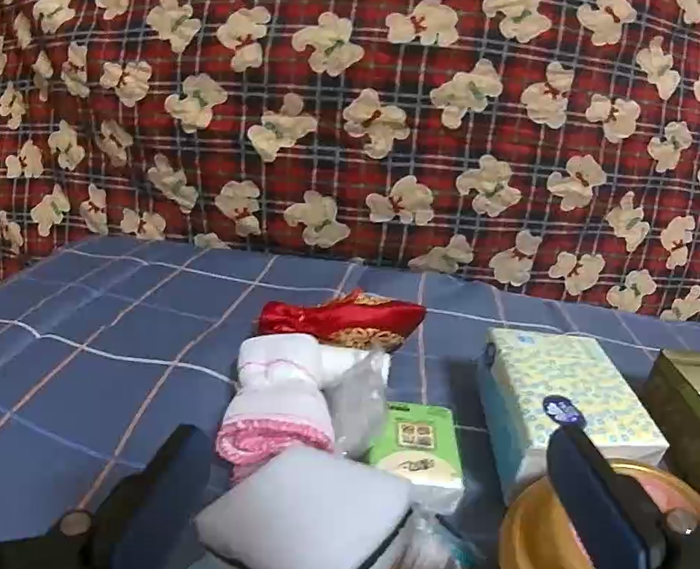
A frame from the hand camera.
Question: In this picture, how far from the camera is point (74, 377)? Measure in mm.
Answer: about 269 millimetres

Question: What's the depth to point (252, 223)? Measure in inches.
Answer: about 20.9 inches

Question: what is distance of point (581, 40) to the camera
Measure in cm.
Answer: about 39.5 centimetres

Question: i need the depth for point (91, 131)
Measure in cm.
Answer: about 50.3 centimetres

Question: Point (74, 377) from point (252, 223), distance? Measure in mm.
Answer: about 305 millimetres

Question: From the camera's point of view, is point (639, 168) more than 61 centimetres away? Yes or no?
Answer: no

